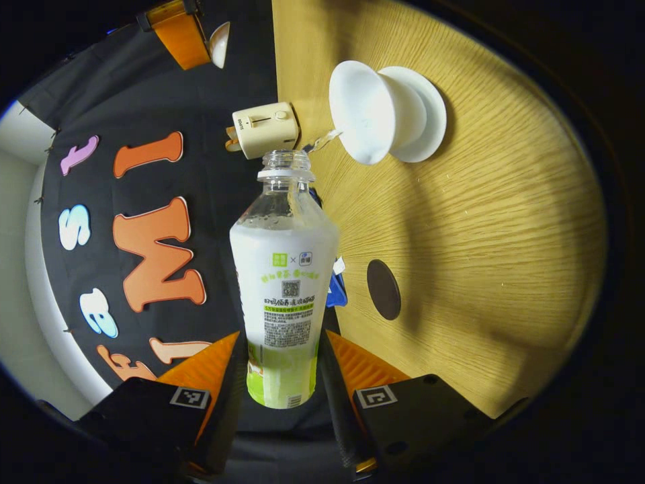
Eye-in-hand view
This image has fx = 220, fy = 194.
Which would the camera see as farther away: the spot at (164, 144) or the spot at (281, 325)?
the spot at (164, 144)
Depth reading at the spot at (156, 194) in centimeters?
51.1 centimetres
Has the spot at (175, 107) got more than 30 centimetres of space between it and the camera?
yes
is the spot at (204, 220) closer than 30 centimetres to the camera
no
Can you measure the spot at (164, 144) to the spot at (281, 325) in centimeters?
76.2 centimetres
